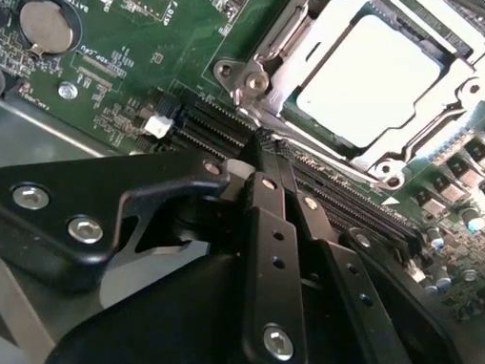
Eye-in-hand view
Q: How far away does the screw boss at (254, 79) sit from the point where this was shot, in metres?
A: approx. 0.148 metres
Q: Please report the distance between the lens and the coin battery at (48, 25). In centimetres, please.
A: approx. 14.1 centimetres
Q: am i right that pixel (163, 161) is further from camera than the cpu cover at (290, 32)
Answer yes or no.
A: no
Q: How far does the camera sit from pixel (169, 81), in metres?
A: approx. 0.157 metres
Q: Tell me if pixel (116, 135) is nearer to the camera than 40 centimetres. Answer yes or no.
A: yes
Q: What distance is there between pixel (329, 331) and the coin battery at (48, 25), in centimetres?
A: approx. 14.3 centimetres
